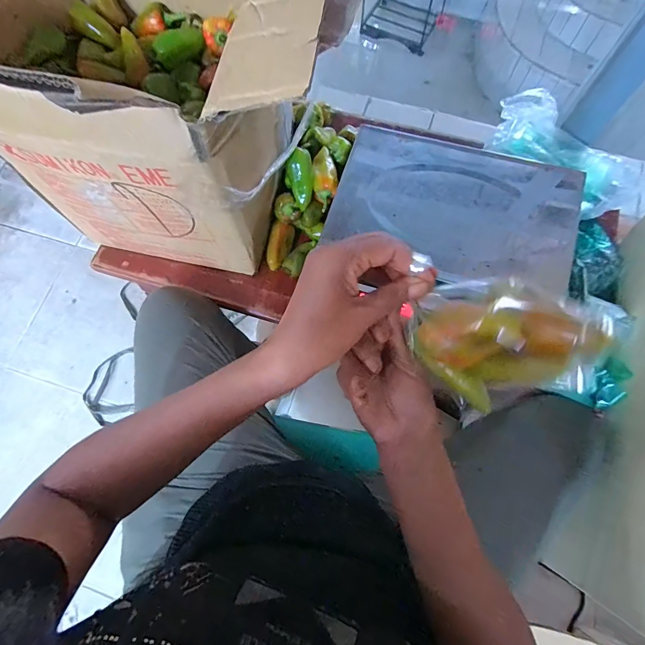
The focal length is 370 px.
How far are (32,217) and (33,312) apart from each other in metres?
0.324

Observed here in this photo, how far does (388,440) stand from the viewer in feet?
1.029

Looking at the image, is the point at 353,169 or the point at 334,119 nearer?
the point at 353,169

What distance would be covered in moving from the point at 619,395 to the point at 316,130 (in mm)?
595

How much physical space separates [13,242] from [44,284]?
0.188 meters

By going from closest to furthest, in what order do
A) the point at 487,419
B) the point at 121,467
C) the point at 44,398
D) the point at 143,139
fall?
1. the point at 121,467
2. the point at 143,139
3. the point at 487,419
4. the point at 44,398

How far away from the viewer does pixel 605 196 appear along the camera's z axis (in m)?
0.554

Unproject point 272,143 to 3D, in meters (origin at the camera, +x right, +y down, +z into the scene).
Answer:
(-0.068, -0.246, 0.506)

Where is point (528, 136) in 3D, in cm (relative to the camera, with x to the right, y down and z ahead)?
(33.6, -30.3, 60.2)

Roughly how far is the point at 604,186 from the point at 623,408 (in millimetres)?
329

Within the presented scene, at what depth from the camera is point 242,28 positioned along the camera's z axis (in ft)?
1.119

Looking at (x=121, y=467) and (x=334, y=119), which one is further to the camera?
(x=334, y=119)

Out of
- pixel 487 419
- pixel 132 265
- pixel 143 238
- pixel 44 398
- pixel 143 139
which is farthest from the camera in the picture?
pixel 44 398

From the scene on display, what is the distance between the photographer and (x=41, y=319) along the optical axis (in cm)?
107.7

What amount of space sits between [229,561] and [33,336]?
1064mm

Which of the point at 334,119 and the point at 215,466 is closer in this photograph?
the point at 215,466

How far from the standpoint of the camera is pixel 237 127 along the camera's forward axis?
388 millimetres

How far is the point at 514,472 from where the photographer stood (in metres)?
0.485

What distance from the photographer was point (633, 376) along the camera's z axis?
0.479 m

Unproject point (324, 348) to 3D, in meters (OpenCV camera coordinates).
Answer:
(0.001, 0.018, 0.256)

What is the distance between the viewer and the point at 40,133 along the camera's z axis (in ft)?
1.255

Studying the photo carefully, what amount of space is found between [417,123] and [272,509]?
114.9 cm

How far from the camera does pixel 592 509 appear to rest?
498 mm
